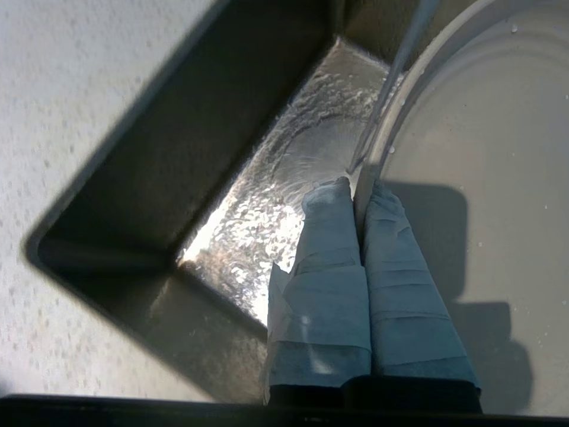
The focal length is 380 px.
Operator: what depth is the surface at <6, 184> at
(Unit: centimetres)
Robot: 27.4 centimetres
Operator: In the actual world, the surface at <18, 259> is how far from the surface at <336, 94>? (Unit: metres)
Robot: 0.401 metres
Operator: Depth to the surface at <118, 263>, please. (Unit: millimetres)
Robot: 379 millimetres
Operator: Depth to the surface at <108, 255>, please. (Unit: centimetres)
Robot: 36.1 centimetres
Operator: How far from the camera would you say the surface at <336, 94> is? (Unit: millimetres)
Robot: 516 millimetres
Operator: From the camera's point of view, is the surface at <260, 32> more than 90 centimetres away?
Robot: No
